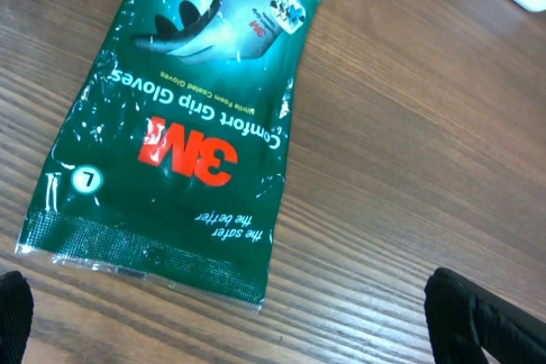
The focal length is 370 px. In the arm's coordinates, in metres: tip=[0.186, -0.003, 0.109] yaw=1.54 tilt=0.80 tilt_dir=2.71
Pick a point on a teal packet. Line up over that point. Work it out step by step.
Teal packet: pixel (160, 190)
Where the gripper would land: (153, 274)
Error right in the picture ≈ 0.000 m
Error up in the picture ≈ 0.046 m
Picture right, in the arm's axes = (cos(yaw), sin(yaw)) = (cos(1.54), sin(1.54)) = (0.031, 1.000)
Picture up, in the arm's axes = (-sin(yaw), cos(yaw)) = (-1.000, 0.031)
Move = error right × picture right + error up × picture up = 0.000 × (0.031, 1.000) + 0.046 × (-1.000, 0.031) = (-0.046, 0.001) m
Goal = tip + move = (0.186, -0.003) + (-0.046, 0.001) = (0.140, -0.002) m
Distance to move = √((-0.046)² + 0.001²) = 0.046 m
Lined up before the move (within 0.02 m)? 0.046 ≥ 0.02, so no
